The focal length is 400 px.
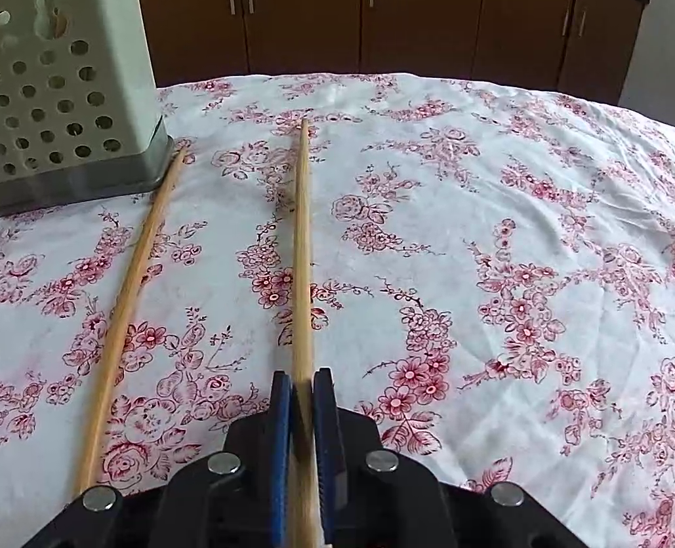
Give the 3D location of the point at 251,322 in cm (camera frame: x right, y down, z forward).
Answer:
(-3.2, 1.8, 14.6)

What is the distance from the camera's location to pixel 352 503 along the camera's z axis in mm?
71

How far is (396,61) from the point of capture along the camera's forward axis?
49.21 inches

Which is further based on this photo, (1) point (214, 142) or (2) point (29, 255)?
(1) point (214, 142)

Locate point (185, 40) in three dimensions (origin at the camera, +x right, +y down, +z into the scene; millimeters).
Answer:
(-480, -774, 1106)

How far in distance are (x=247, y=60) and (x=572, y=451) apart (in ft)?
4.54

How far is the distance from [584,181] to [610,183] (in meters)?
0.03

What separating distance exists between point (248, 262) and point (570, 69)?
5.389 feet

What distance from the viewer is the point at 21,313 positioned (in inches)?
5.57

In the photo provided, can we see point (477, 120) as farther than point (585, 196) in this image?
Yes

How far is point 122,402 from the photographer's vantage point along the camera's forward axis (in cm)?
12.1

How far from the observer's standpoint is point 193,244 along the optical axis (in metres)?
0.17

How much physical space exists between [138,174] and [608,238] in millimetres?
261

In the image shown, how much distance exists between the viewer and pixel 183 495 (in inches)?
2.53

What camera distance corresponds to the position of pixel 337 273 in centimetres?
16.5

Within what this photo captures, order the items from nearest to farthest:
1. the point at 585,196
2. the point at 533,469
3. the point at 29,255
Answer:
the point at 533,469, the point at 29,255, the point at 585,196

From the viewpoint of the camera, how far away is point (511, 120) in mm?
275

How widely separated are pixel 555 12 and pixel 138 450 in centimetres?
163.2

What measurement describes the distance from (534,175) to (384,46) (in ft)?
3.96

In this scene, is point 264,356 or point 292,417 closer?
point 292,417

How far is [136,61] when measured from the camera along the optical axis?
16.6cm

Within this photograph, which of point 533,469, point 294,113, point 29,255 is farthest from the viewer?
point 294,113

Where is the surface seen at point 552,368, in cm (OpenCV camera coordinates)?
(8.2, 3.5, 13.6)
